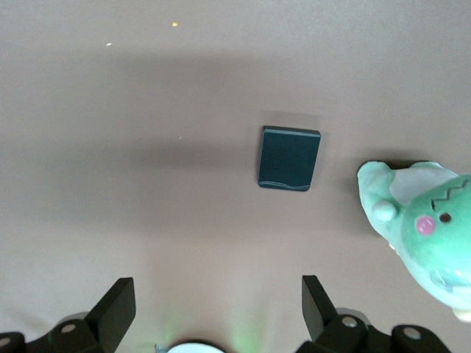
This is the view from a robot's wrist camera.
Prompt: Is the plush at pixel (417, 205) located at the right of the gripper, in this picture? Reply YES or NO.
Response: YES.

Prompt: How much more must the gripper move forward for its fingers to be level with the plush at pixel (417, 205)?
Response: 9.8 cm.

